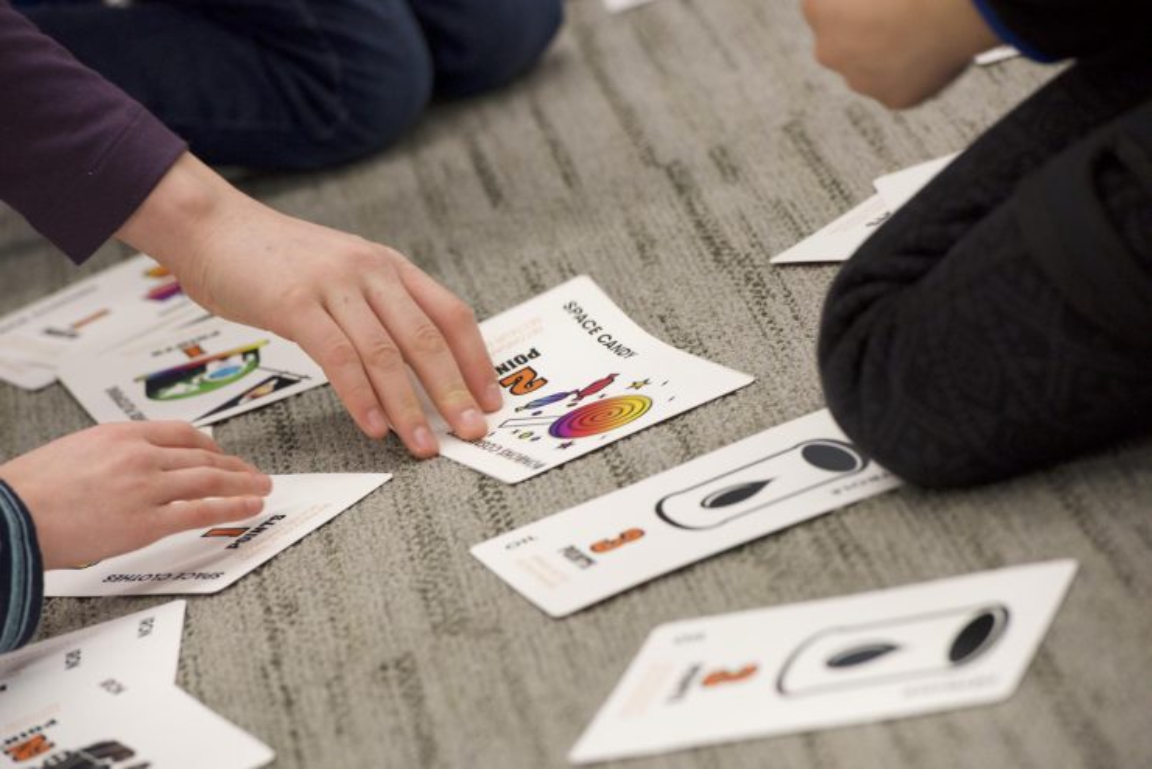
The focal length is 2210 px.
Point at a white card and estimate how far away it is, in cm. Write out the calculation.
Position in the image: (830, 663)
Opposite edges: (573, 747), (1054, 612)
Size in pixels = √((1054 − 573)² + (747 − 612)²) = 500 px
Physical size ≈ 17.5 cm
Depth = focal length × physical size ÷ size in pixels = 2210 × 17.5 ÷ 500 = 77.3 cm
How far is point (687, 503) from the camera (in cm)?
87.0
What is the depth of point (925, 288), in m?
0.829
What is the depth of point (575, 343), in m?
1.008
